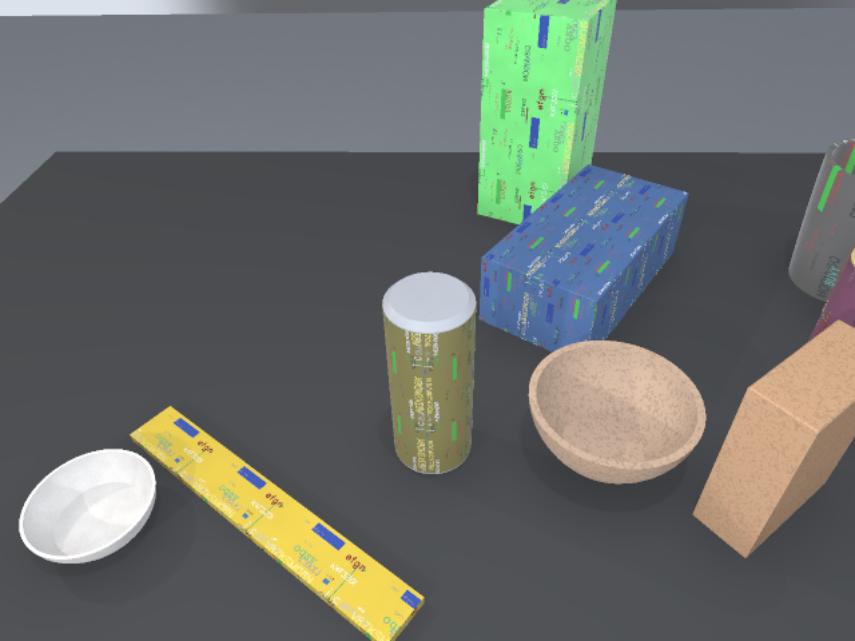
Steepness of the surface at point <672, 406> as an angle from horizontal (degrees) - 65°
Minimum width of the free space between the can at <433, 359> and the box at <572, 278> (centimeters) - 10.4 centimetres
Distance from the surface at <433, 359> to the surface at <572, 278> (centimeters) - 17.2 centimetres
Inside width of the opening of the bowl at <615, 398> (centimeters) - 10.0 centimetres
